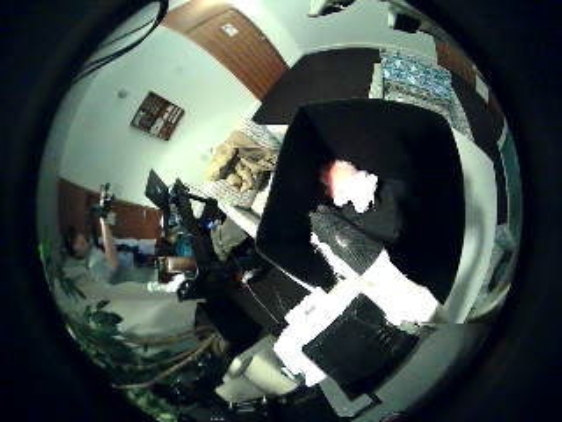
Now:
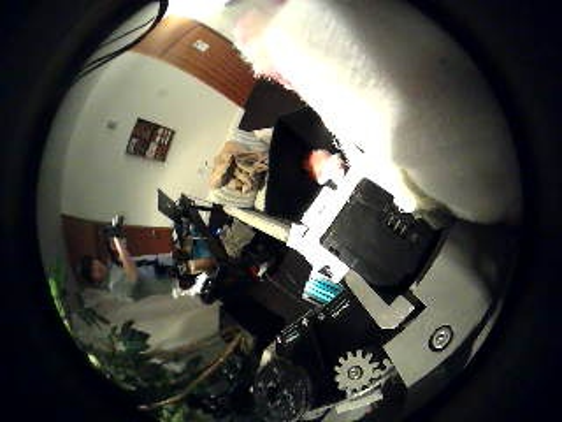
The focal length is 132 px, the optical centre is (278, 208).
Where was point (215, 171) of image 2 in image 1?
[214, 161]
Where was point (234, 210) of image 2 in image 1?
[228, 207]
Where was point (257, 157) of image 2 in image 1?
[264, 154]
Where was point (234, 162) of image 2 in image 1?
[237, 155]
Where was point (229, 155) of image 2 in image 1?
[233, 147]
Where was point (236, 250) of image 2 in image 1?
[224, 249]
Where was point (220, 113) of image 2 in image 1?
[235, 100]
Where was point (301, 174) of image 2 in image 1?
[313, 188]
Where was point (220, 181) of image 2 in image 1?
[217, 174]
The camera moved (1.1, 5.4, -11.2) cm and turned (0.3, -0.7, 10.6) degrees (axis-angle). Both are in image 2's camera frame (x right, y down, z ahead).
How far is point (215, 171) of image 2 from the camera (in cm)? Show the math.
In image 1: (214, 161)
Lens distortion: too large to triangulate
Estimated depth: about 92.7 cm
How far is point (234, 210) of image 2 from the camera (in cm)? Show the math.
In image 1: (228, 207)
Lens distortion: small
With the camera's turn undone = (228, 207) rotated by (-0.3, 0.7, -10.6) degrees = (231, 217)
Shift in y = 217 - 210 = 7 px, too small to triangulate
Estimated depth: about 111.0 cm
